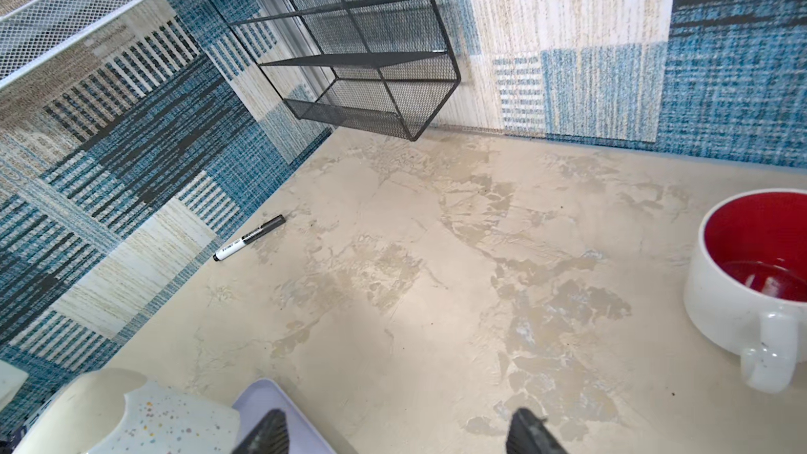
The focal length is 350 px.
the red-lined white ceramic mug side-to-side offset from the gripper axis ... right: 29.2 centimetres
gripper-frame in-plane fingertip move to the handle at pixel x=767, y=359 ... right: 21.5 centimetres; down: 6.2 centimetres
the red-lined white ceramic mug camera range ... 25.2 centimetres
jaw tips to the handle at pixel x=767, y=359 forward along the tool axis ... 8.4 centimetres
